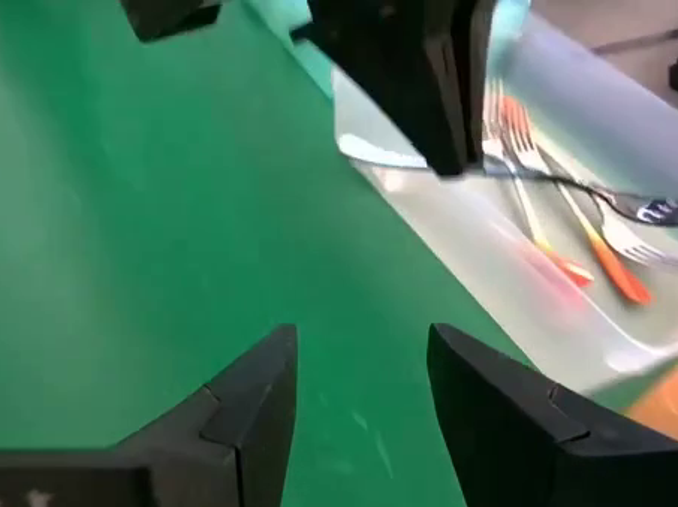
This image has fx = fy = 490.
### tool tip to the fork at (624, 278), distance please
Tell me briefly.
Approximately 10.4 inches.

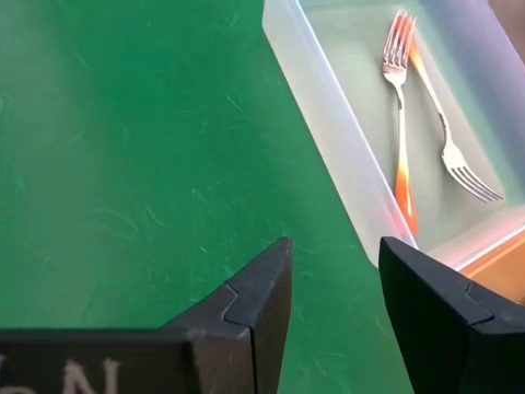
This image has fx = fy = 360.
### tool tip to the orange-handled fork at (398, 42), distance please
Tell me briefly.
Approximately 11.7 inches.

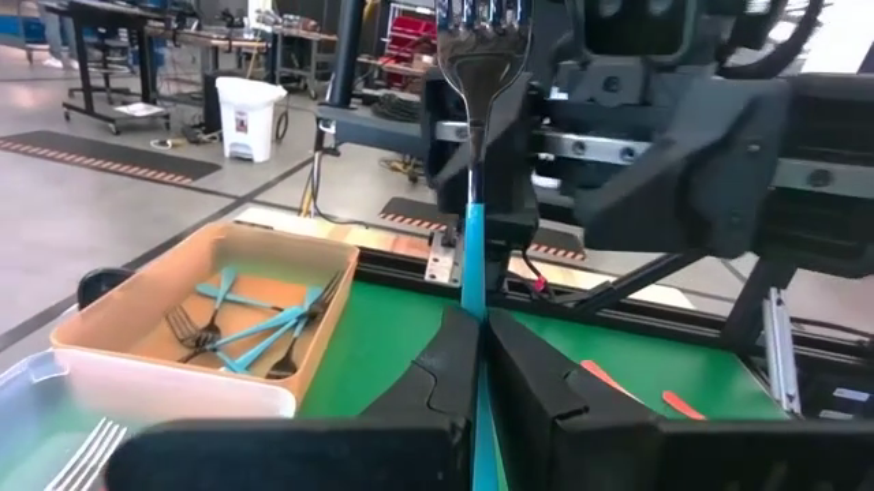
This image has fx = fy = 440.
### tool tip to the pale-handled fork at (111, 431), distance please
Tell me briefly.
Approximately 13.8 inches.

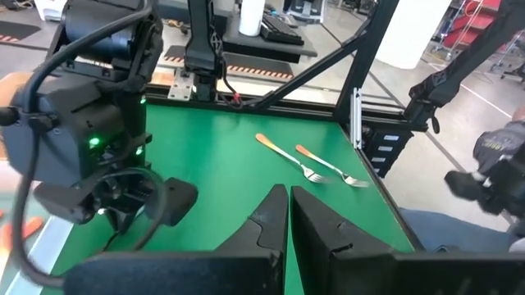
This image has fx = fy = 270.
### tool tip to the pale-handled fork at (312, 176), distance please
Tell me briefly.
Approximately 16.5 inches.

